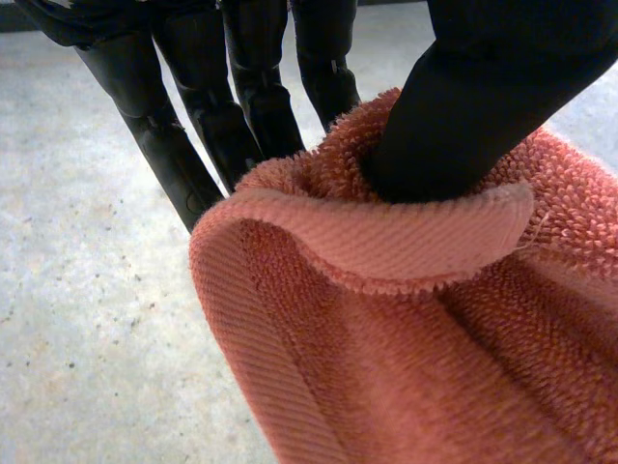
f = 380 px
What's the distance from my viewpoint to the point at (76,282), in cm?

66.0 cm.

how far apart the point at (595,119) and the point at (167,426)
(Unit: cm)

159.2 cm.

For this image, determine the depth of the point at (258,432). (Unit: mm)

561 mm.

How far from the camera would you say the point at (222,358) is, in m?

0.619 m.

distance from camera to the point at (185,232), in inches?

29.8 in.

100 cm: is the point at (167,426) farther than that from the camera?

No.

